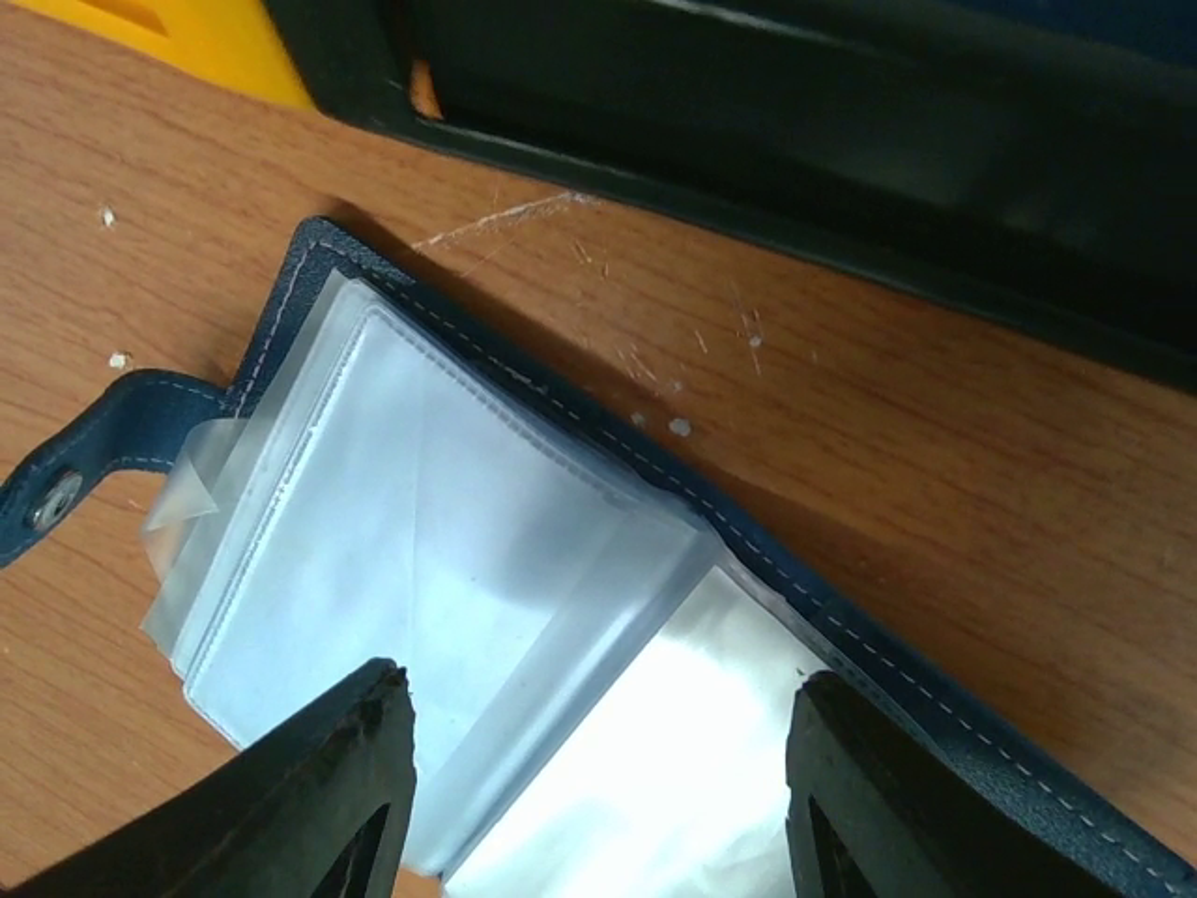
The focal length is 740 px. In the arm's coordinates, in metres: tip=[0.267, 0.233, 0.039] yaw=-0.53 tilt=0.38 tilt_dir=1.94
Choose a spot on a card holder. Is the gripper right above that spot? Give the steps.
Card holder: pixel (562, 543)
Where the gripper would land: (644, 632)
Error right in the picture ≈ -0.012 m
Error up in the picture ≈ 0.015 m
Picture right, in the arm's axes = (cos(yaw), sin(yaw)) = (cos(-0.53), sin(-0.53)) = (0.863, -0.506)
Picture up, in the arm's axes = (-sin(yaw), cos(yaw)) = (0.506, 0.863)
Move = error right × picture right + error up × picture up = -0.012 × (0.863, -0.506) + 0.015 × (0.506, 0.863) = (-0.003, 0.019) m
New position = tip + move = (0.267, 0.233) + (-0.003, 0.019) = (0.264, 0.252) m
Length of the move = √((-0.003)² + 0.019²) = 0.019 m
Lined up (within 0.02 m)? 0.019 < 0.02, so yes
